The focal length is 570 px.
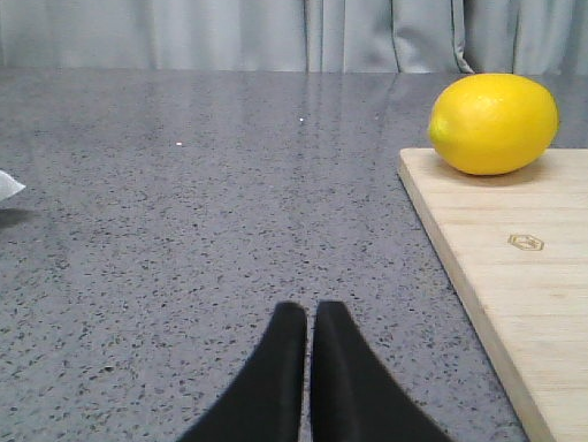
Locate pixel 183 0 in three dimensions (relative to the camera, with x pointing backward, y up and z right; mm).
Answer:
(-675, 266, -133)

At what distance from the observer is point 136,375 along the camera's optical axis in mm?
231

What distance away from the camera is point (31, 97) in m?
0.58

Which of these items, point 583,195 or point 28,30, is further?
point 28,30

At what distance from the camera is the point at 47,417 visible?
213 millimetres

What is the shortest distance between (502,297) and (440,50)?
1.714ft

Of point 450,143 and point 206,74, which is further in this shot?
point 206,74

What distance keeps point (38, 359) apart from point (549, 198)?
282 millimetres

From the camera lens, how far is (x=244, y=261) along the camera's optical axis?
30.5cm

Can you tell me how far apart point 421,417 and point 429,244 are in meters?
0.25

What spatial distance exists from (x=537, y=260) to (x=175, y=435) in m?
0.18

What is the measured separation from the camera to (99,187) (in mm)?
390

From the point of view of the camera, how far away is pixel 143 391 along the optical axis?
0.22 m

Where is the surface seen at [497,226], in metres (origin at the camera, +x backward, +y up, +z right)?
(-0.305, -0.003, 0.110)

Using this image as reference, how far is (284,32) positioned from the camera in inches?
27.16

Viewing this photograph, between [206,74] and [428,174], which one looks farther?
[206,74]

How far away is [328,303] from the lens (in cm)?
11.4
